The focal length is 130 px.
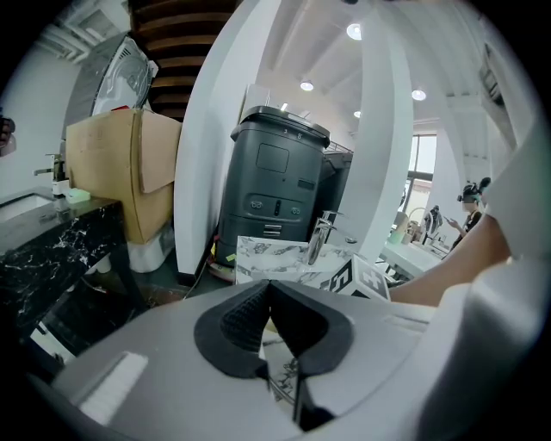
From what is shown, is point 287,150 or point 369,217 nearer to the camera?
point 369,217

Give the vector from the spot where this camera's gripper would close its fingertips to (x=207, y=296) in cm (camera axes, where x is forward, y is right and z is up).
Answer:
(-4.2, -4.8, 0.5)

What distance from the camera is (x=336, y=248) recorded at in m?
0.46

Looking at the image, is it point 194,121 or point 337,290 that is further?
point 194,121

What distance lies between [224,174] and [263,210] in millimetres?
758

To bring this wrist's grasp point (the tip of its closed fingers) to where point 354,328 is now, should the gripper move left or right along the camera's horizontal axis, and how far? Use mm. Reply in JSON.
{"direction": "right", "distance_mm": 28}

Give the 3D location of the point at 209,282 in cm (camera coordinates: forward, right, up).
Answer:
(71.0, -39.1, -39.2)

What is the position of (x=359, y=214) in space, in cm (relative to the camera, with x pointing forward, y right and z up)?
(56.8, 42.3, 1.9)

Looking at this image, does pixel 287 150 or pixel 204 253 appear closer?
pixel 287 150

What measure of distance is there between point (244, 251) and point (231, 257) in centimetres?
50.1

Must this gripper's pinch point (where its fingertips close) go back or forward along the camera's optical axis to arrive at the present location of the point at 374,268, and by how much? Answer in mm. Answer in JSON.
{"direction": "forward", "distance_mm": 51}

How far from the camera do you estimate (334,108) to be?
128.60 inches

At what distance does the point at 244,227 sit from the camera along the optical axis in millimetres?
698

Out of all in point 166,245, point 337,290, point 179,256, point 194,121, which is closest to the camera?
point 337,290

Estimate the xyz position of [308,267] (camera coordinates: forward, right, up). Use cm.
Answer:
(37.3, 10.8, -14.8)

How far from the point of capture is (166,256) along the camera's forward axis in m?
0.82

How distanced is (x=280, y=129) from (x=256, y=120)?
12.9 cm

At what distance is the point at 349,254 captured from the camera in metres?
0.46

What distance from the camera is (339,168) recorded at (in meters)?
0.89

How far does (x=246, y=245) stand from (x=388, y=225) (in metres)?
0.68

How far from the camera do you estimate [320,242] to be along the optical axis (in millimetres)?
359

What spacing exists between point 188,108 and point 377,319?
0.74 metres

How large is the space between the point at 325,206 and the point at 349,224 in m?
0.45

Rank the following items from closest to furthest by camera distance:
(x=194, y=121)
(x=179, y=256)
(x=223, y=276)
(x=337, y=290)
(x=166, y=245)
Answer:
(x=337, y=290) < (x=194, y=121) < (x=179, y=256) < (x=223, y=276) < (x=166, y=245)

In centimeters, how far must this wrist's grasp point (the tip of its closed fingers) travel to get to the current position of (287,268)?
25.8

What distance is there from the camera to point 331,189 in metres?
1.00

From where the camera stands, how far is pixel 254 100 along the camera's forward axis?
1.30 m
